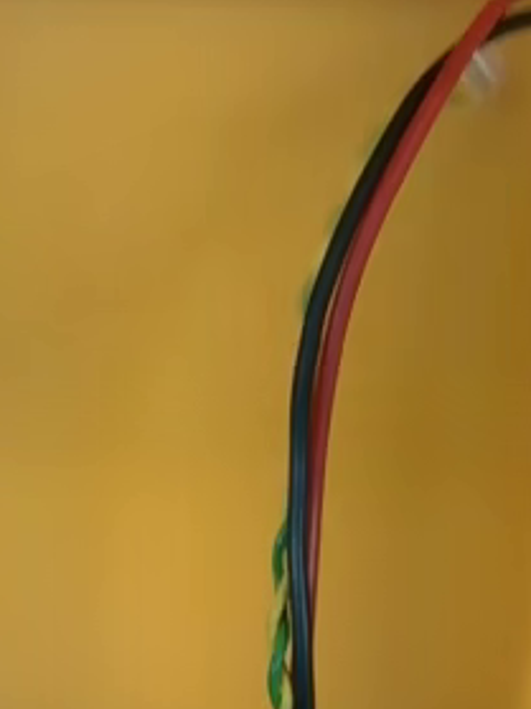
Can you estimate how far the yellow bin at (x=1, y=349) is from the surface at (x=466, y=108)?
0.073 metres

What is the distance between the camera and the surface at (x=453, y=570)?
0.155 metres

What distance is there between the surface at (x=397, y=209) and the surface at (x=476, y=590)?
0.060 metres

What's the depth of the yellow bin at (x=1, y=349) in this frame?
0.148 metres

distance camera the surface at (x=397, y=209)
0.144 metres

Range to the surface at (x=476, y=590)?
0.156 metres

